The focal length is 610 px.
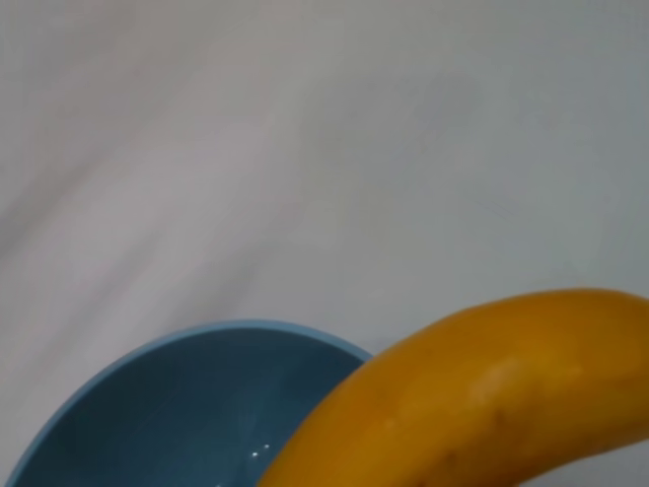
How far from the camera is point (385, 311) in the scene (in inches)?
11.13

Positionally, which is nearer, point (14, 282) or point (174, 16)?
point (14, 282)

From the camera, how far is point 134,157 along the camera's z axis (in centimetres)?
33.2

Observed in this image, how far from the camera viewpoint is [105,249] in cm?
30.9

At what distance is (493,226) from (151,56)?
0.722ft

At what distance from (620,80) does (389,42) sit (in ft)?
0.409

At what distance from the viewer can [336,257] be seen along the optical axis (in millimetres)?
298

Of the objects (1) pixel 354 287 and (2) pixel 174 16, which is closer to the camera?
(1) pixel 354 287

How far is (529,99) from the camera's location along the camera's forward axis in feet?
1.070

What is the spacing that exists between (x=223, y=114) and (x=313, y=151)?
5.7 centimetres

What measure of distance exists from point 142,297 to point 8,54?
0.632ft

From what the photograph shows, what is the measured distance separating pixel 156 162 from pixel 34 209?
0.065m

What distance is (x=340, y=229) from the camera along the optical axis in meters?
0.304

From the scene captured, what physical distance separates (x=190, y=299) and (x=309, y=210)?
0.240 feet

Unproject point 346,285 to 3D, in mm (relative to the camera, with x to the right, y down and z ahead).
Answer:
(7, 19, 291)

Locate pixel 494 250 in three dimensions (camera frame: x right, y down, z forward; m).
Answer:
(0.077, 0.002, 0.292)

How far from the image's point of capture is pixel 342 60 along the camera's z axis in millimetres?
349

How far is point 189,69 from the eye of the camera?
1.168 feet

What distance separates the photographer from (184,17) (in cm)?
37.4

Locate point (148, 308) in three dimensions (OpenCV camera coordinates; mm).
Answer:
(-87, 30, 292)
